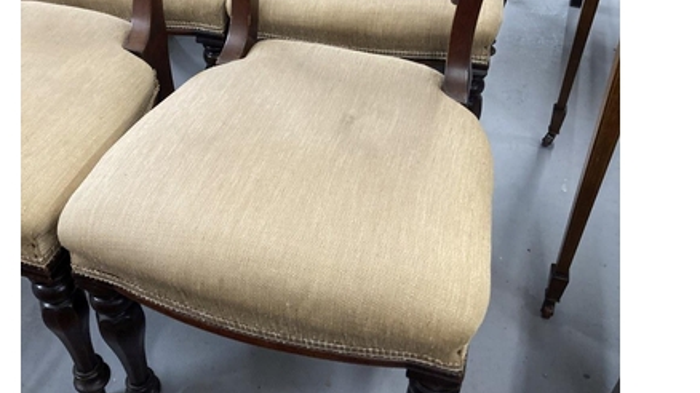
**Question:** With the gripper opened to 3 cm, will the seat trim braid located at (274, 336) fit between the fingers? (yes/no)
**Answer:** Yes

